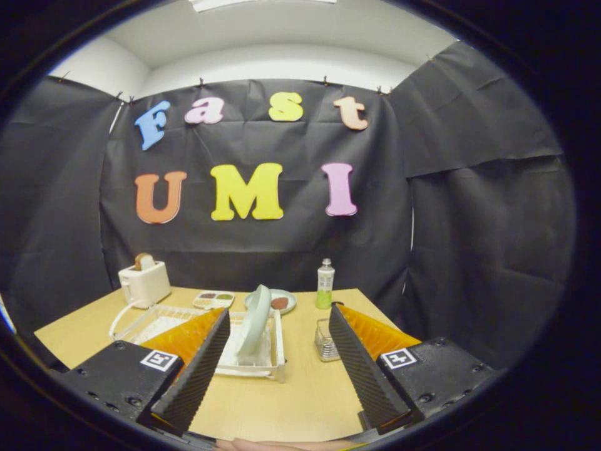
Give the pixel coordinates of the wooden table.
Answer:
(306, 394)

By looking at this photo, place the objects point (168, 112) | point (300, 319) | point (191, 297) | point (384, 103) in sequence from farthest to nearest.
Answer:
point (384, 103)
point (168, 112)
point (191, 297)
point (300, 319)

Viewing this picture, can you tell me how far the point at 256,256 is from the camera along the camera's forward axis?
945mm

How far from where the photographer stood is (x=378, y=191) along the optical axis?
103.6cm

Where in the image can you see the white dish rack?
(250, 354)

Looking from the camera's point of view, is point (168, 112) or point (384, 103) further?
point (384, 103)

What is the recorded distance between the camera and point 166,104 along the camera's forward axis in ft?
2.720

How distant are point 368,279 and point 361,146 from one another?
0.830 m

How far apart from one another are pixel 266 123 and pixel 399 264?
3.780 ft

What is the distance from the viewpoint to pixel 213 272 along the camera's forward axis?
904 millimetres

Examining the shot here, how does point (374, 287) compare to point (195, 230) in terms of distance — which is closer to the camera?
point (195, 230)

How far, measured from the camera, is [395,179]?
1024mm

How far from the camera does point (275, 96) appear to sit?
97.0cm

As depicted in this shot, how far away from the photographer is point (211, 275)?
0.903 meters

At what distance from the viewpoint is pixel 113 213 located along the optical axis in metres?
0.759

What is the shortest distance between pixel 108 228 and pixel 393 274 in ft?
5.453

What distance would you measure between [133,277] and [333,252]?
2.963 feet

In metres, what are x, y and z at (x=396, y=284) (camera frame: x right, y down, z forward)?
(0.569, 0.386, 1.033)

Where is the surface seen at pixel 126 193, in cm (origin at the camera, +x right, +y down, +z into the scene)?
(-95.6, -21.4, 79.0)
